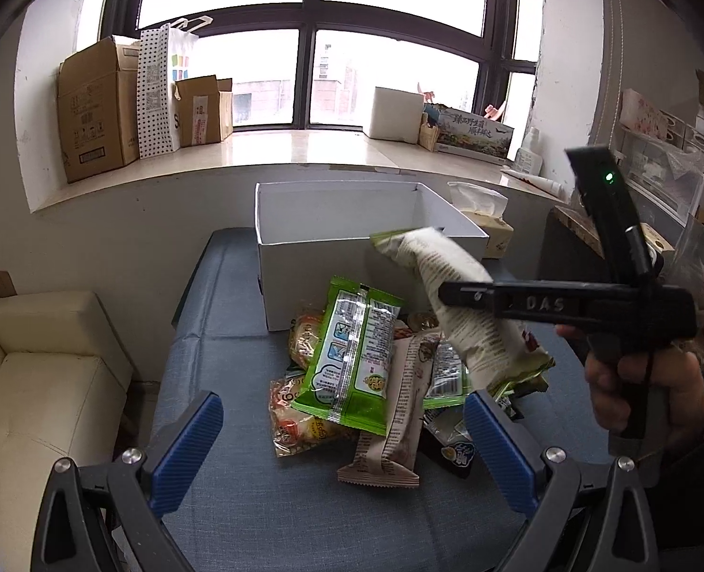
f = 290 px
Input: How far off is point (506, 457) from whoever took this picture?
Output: 6.9 centimetres.
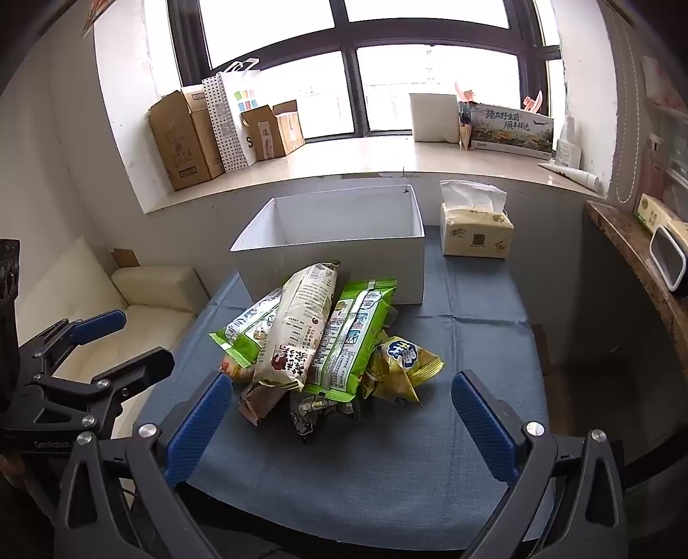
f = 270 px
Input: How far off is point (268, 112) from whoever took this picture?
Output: 72.1 centimetres.
